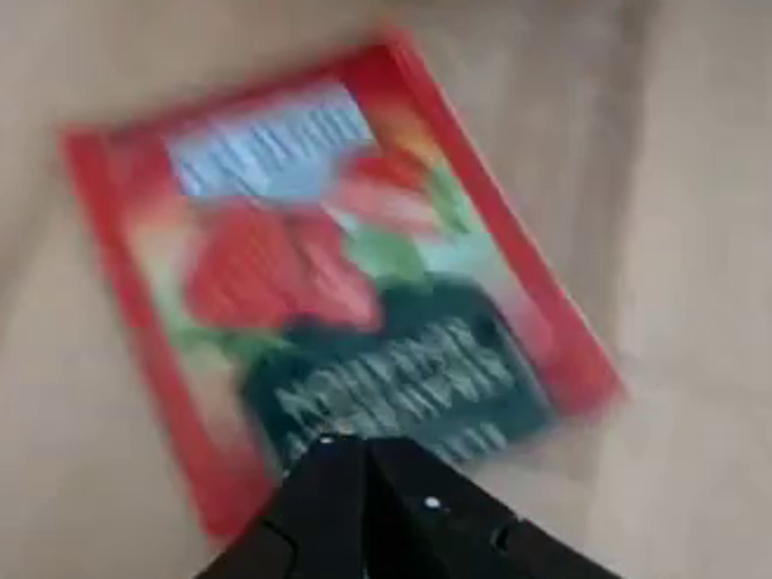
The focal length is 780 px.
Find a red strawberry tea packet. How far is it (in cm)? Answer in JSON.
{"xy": [347, 304], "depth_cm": 12.1}
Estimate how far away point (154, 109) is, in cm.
13.5
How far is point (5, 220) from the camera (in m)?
0.126
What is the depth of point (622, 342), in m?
0.122
